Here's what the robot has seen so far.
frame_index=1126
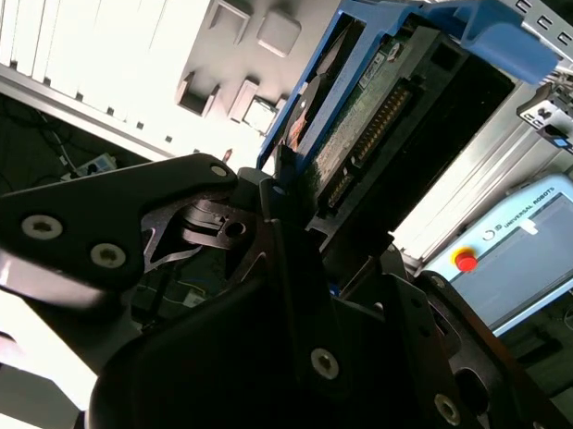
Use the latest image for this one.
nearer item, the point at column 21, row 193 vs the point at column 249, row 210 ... point at column 21, row 193
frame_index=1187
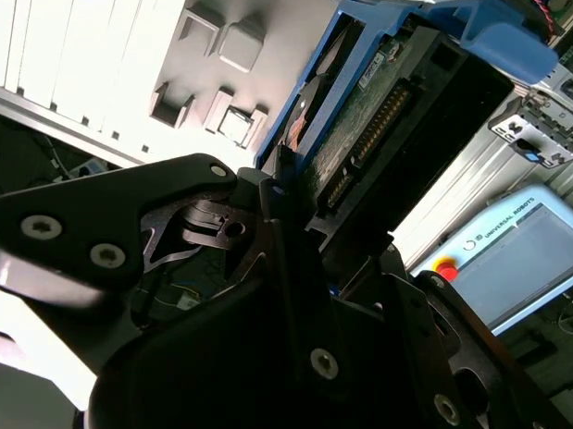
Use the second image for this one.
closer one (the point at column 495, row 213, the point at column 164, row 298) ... point at column 495, row 213
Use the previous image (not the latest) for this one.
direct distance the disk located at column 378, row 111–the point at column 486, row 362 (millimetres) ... 77
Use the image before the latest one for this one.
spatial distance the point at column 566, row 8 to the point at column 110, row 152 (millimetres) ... 1419
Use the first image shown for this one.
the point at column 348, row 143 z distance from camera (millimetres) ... 115
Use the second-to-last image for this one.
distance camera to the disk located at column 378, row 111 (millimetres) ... 105
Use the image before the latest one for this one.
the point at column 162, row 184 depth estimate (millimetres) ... 93
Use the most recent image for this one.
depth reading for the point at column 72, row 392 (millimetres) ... 68
